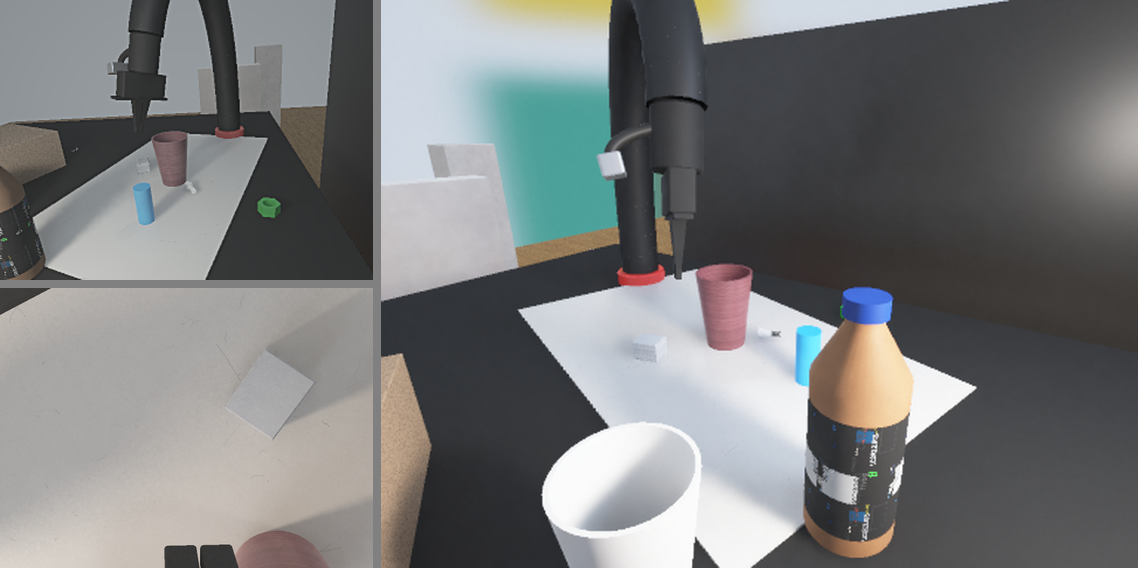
* **measured depth of the surface at x=5, y=332:** 23.8 cm.
* **the surface at x=172, y=461 depth value:** 23.7 cm.
* **depth reading for the surface at x=154, y=398:** 23.3 cm.
* **the surface at x=338, y=338 distance from viewpoint:** 21.4 cm.
